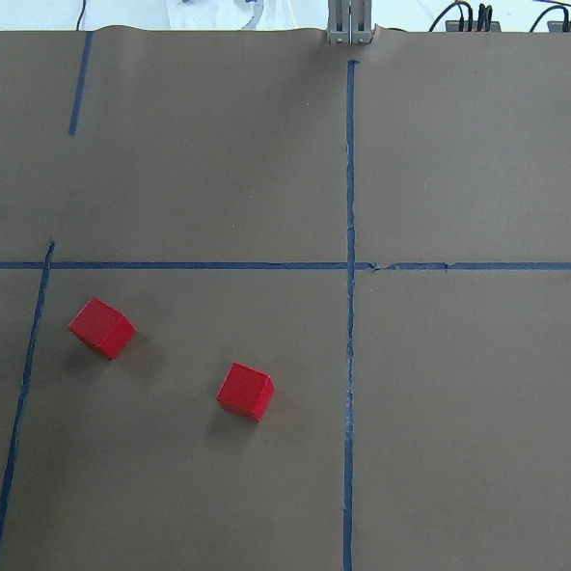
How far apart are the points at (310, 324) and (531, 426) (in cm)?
30.4
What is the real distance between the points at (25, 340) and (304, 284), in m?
0.36
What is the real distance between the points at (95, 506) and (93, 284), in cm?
29.1
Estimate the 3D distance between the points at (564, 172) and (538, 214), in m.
0.08
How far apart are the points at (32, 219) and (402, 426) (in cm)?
57.8
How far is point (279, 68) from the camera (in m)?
1.02
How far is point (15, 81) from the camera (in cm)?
99.5
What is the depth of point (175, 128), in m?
0.97
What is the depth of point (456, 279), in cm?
89.3
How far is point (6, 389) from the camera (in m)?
0.83
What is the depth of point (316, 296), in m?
0.88
